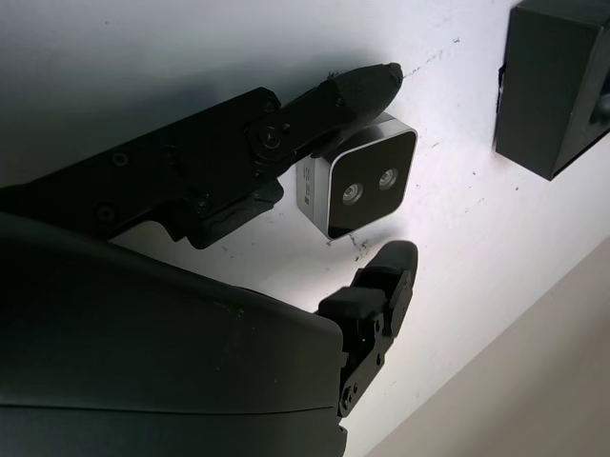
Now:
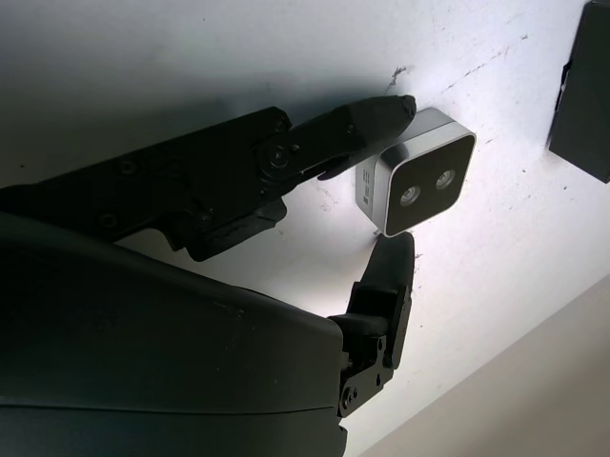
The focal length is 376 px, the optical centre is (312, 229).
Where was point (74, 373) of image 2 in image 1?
on the gripper
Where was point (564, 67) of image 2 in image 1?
[500, 69]
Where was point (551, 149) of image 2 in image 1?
[497, 150]
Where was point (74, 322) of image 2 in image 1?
on the gripper
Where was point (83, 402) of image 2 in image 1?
on the gripper
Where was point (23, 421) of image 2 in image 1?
on the gripper
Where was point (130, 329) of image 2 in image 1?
on the gripper
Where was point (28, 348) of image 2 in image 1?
on the gripper
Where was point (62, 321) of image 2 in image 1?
on the gripper
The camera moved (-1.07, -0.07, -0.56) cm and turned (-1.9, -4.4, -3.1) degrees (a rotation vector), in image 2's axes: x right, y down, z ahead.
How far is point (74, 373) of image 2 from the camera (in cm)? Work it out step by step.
Same point in image 1: it moves with the camera, so can't triangulate
Depth by eye ~ 4.8 cm
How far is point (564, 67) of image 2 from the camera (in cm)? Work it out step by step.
Same point in image 1: (500, 69)
Lens distortion: small
With the camera's turn undone = (500, 69) rotated by (1.9, 4.4, 3.1) degrees = (550, 58)
Shift in x = 550 - 564 = -14 px
Pixels from centre = 550 - 312 = 238 px
Depth = (focal length * move right - pixels from centre * move ahead) / shift = (376 * (-1.07) - 238 * (-0.56)) / (-14) = (-402.32 - (-133.28)) / (-14) = -269.04 / (-14) = 19.2 cm
